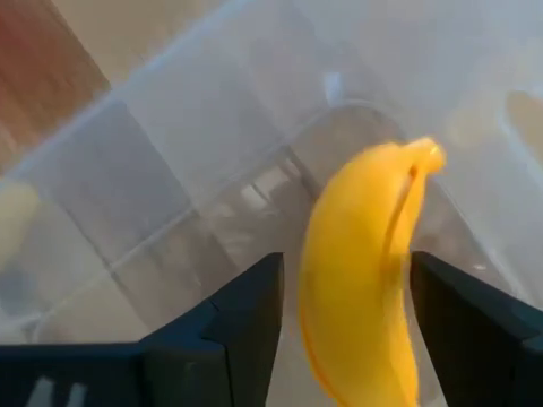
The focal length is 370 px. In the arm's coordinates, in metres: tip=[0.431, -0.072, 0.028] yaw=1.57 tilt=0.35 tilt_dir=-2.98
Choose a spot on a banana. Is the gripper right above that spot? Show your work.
Banana: pixel (361, 271)
Spot straight below the gripper: (349, 267)
Error right in the picture ~ 0.003 m
Error up in the picture ~ -0.001 m
Picture right, in the arm's axes = (cos(yaw), sin(yaw)) = (cos(1.57), sin(1.57)) = (0.001, 1.000)
Picture up, in the arm's axes = (-sin(yaw), cos(yaw)) = (-1.000, 0.001)
Move = error right * picture right + error up * picture up = 0.003 * (0.001, 1.000) + (-0.001) * (-1.000, 0.001) = (0.001, 0.003) m
Goal = tip + move = (0.431, -0.072) + (0.001, 0.003) = (0.432, -0.069) m
Distance to move = sqrt(0.001**2 + 0.003**2) = 0.003 m
Lined up (within 0.02 m)? 0.003 < 0.02, so yes
